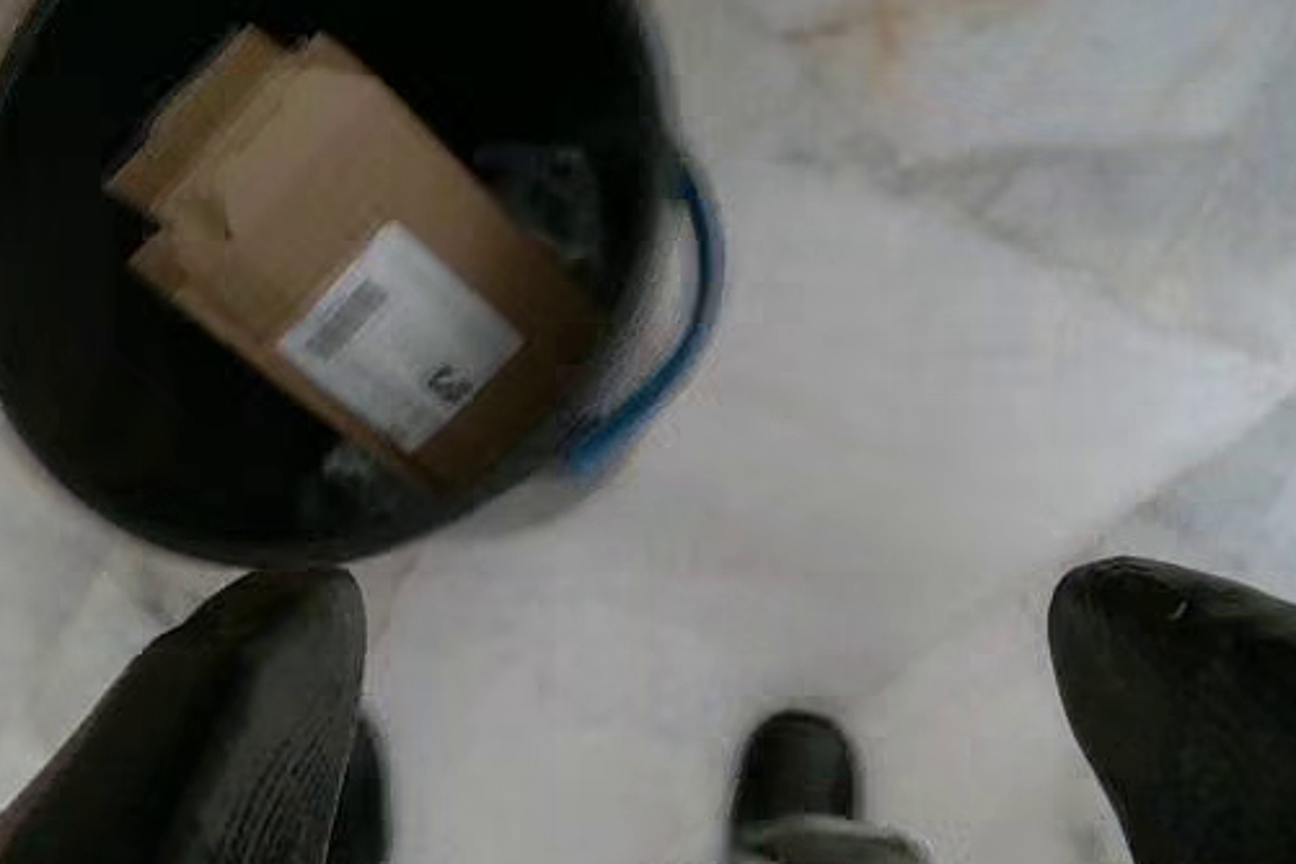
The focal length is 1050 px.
### Would the label be too wide for fingers opened to 0.07 m? Answer yes or no.
Yes.

### hey, quick one: which side does the box near (329, 239) need to scoot toward to be centred horizontally in the picture?
Right.

### In which horizontal direction must the label be translated to be centred in the frame?
Right.

